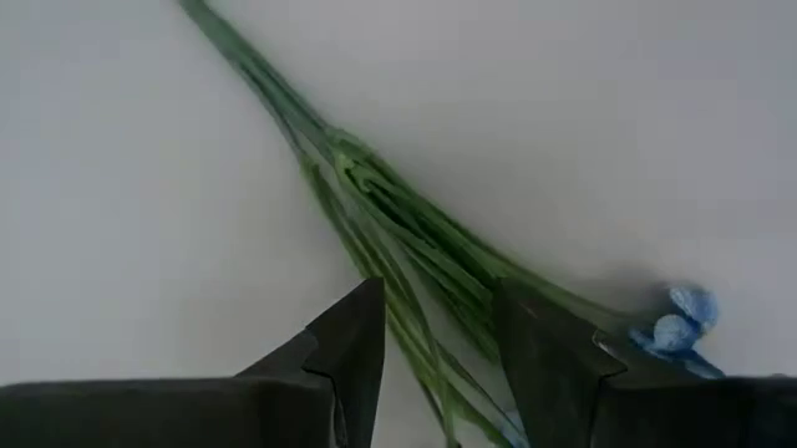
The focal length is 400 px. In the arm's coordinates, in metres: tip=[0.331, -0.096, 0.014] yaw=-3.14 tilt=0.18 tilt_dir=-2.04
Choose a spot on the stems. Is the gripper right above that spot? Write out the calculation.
Stems: pixel (456, 265)
Where the gripper would land: (434, 287)
Offset right in the image ≈ 0.006 m
Offset up in the image ≈ 0.006 m
Image right, in the arm's axes = (cos(yaw), sin(yaw)) = (cos(-3.14), sin(-3.14)) = (-1.000, -0.002)
Image up, in the arm's axes = (-sin(yaw), cos(yaw)) = (0.002, -1.000)
Move = offset right × image right + offset up × image up = 0.006 × (-1.000, -0.002) + 0.006 × (0.002, -1.000) = (-0.006, -0.006) m
New position = tip + move = (0.331, -0.096) + (-0.006, -0.006) = (0.325, -0.102) m
Length of the move = √((-0.006)² + (-0.006)²) = 0.008 m
Lined up (within 0.02 m)? 0.008 < 0.02, so yes
